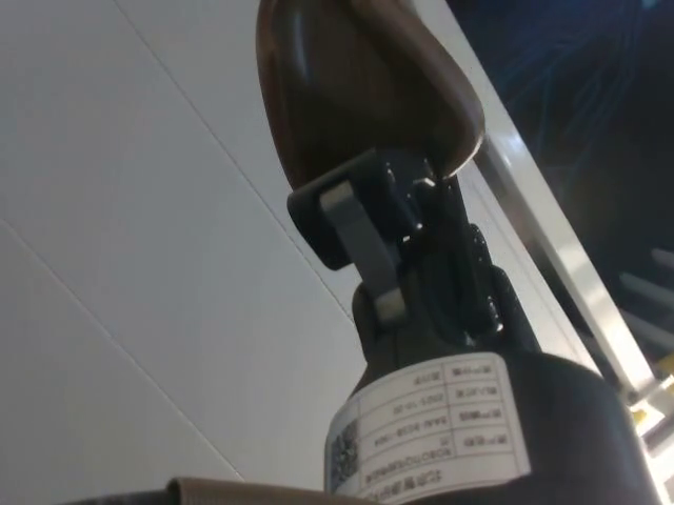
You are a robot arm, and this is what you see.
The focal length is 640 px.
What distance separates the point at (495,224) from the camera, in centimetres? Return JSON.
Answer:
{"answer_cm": 146.0}
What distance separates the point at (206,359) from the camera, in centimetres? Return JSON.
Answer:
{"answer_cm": 131.5}
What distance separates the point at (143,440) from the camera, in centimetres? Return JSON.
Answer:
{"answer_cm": 132.6}
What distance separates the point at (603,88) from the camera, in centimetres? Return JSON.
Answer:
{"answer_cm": 273.1}
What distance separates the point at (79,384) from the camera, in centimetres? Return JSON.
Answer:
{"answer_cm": 125.9}
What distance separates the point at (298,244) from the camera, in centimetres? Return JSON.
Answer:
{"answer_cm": 129.3}
